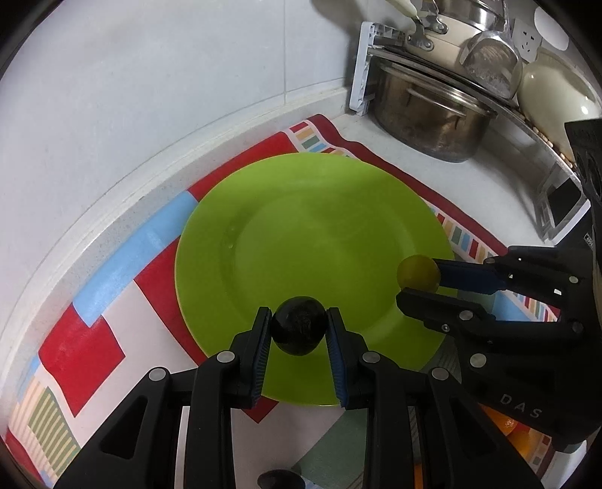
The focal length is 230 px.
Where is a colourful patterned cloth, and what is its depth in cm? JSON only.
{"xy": [124, 326], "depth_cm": 14.4}
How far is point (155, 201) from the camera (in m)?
0.175
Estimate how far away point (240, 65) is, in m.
0.163
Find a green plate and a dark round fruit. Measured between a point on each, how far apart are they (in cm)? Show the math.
Green plate: at (327, 228), depth ~ 19.2 cm
Dark round fruit: at (297, 326), depth ~ 10.2 cm
Offset across the image ~ 6.0 cm
Depth offset = 19.2 - 10.2 = 9.0 cm
Distance = sqrt(offset across the image**2 + depth offset**2) = sqrt(6.0**2 + 9.0**2) = 10.8 cm
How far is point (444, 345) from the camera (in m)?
0.144
